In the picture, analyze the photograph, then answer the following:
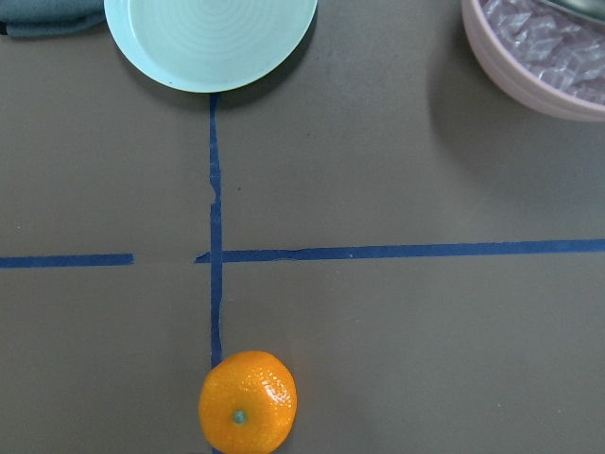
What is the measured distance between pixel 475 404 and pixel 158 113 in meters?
0.36

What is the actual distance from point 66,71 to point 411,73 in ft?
1.01

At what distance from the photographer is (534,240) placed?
0.35 metres

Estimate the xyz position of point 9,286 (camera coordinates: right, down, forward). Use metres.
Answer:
(-0.260, 0.054, 0.385)

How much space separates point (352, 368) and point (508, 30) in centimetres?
28.3

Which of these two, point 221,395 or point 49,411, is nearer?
point 221,395

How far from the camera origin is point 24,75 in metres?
0.40

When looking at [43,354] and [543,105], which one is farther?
[43,354]

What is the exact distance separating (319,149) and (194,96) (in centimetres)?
12.1

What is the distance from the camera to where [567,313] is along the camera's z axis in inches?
13.69

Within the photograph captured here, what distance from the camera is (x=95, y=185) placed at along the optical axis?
38.5 cm

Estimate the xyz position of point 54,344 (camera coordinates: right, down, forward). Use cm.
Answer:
(-21.6, 10.3, 37.8)

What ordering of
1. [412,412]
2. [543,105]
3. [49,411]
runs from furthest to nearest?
1. [49,411]
2. [412,412]
3. [543,105]

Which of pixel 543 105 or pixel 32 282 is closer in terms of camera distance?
pixel 543 105

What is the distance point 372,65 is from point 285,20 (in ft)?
0.28

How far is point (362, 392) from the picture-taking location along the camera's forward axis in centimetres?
35.5

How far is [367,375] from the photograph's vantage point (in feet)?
1.17

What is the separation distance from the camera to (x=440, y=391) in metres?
0.35

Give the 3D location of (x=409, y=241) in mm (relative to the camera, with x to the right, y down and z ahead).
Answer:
(88, 13, 361)

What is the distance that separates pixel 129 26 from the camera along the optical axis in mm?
385

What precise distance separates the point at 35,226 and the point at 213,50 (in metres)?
0.22

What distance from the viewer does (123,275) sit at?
37.8 cm

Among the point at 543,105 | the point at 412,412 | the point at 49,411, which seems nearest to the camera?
the point at 543,105
